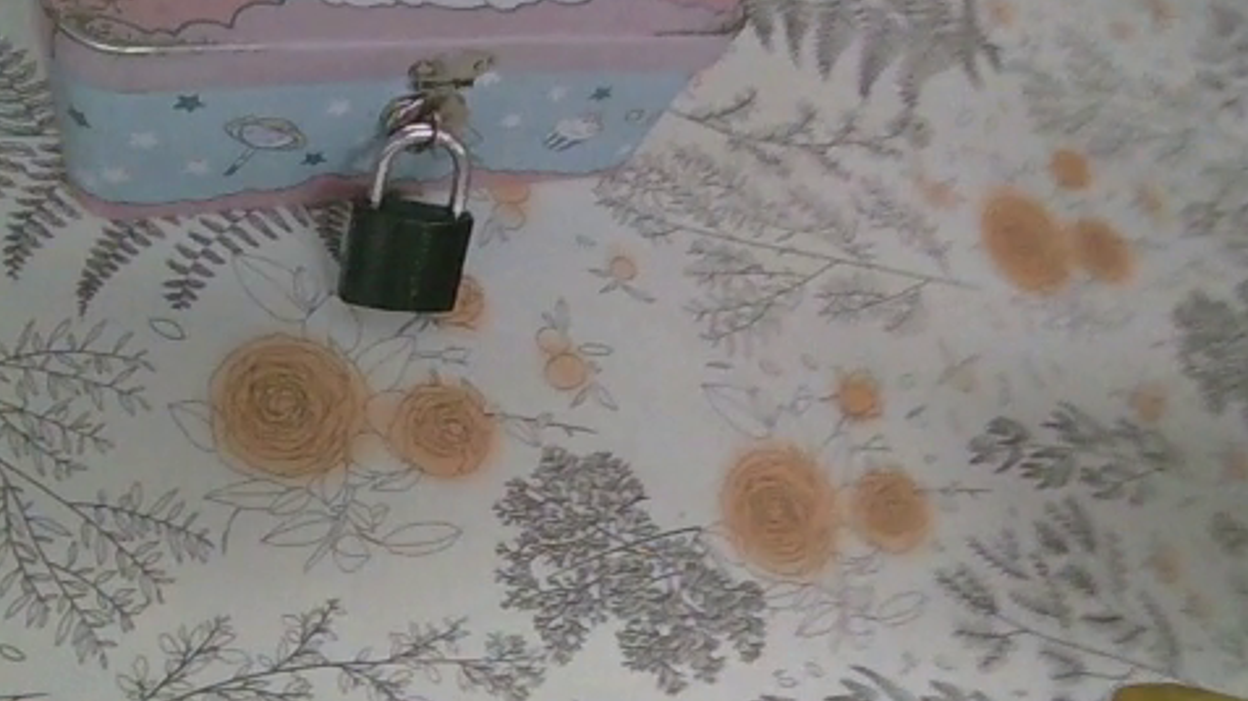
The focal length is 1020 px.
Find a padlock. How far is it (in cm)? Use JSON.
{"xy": [404, 244], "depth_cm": 26.8}
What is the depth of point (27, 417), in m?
0.240
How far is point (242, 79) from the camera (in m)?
0.225
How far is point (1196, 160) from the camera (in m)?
0.468
